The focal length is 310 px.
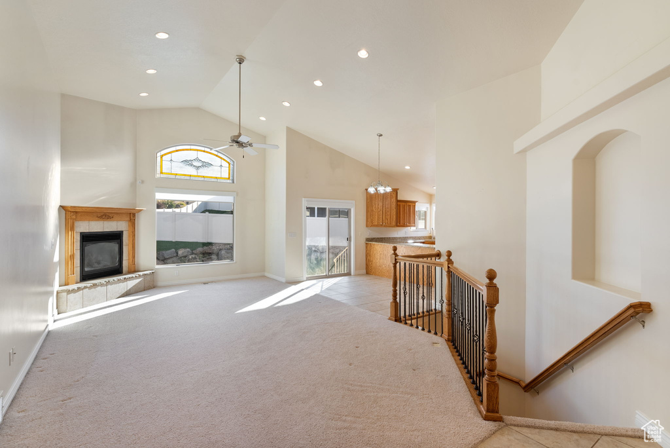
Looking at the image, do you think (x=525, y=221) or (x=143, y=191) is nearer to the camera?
(x=525, y=221)

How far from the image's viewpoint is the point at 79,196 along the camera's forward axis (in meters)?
5.80

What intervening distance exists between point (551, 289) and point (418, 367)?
1882 millimetres

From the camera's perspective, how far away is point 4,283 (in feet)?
8.09

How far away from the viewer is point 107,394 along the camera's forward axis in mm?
2633

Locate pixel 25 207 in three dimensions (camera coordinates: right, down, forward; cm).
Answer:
(-306, -16, 311)

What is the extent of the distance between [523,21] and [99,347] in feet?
19.9

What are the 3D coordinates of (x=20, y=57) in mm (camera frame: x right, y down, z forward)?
(-2930, -1552, 2926)

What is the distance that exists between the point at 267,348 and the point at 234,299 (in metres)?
2.51

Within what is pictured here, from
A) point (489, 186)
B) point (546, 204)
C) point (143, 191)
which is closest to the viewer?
point (546, 204)

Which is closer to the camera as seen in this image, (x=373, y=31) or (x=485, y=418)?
(x=485, y=418)

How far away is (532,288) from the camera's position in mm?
3957

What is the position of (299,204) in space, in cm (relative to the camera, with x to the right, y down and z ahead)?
(-84, -48, 754)

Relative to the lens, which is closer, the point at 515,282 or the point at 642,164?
the point at 642,164

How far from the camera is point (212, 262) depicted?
7676 millimetres

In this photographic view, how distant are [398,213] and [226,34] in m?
6.21

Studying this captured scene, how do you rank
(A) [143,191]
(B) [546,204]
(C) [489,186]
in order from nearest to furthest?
(B) [546,204] < (C) [489,186] < (A) [143,191]

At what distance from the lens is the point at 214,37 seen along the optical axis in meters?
4.38

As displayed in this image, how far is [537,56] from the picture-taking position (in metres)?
3.91

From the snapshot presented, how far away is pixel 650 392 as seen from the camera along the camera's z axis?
7.37 feet

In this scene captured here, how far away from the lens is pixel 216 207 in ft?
25.2

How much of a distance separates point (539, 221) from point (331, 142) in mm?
5095

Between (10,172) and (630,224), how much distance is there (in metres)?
5.35
